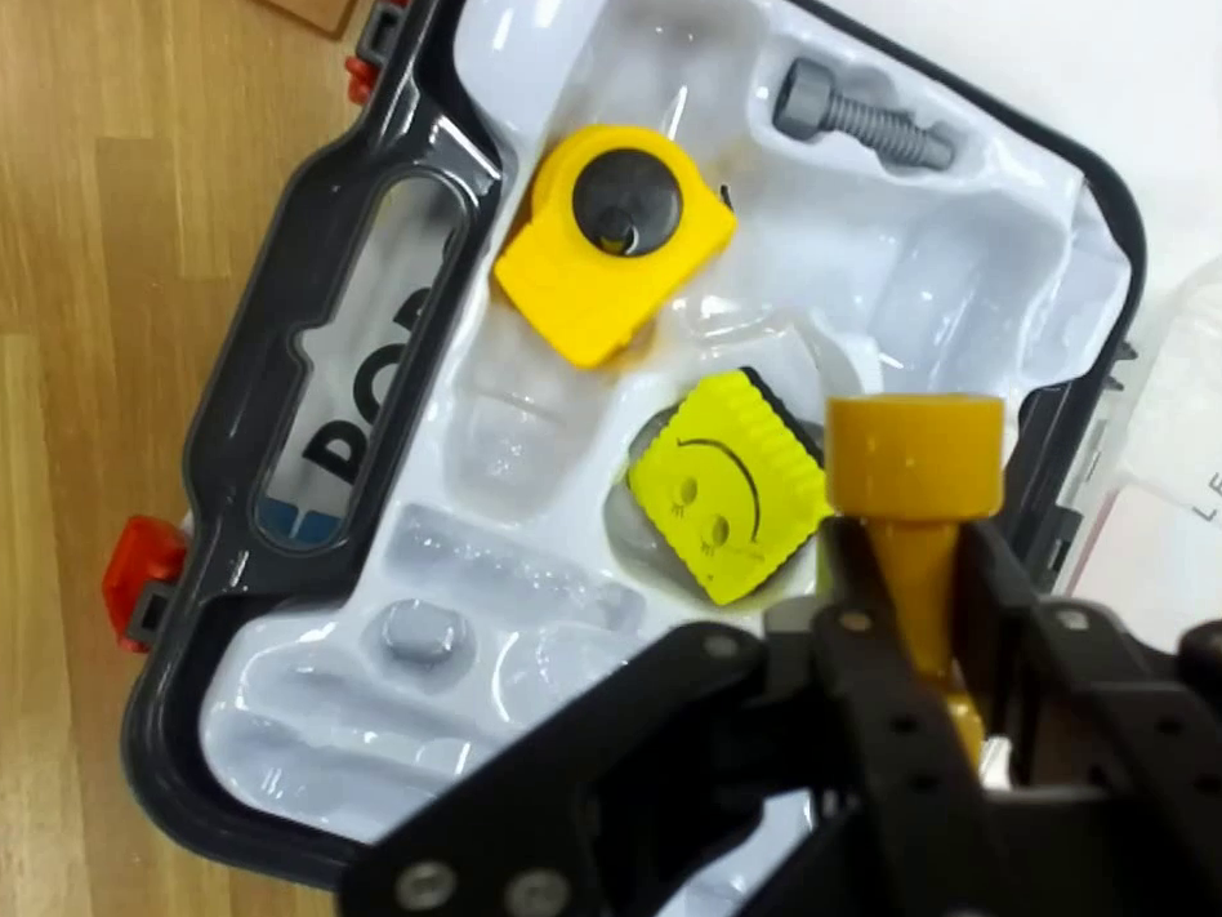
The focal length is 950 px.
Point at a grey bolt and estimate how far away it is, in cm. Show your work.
Position in the image: (864, 115)
Endpoints: (780, 87), (943, 172)
Size in pixels = sqrt((943 - 780)^2 + (172 - 87)^2) = 184 px
True size ≈ 5.5 cm
Depth = focal length * true size / size in pixels = 950 * 5.5 / 184 = 28.4 cm
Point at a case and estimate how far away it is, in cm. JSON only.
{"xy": [226, 426], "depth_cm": 24.7}
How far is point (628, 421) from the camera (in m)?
0.267
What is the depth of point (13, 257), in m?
0.371
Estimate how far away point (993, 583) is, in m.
0.144
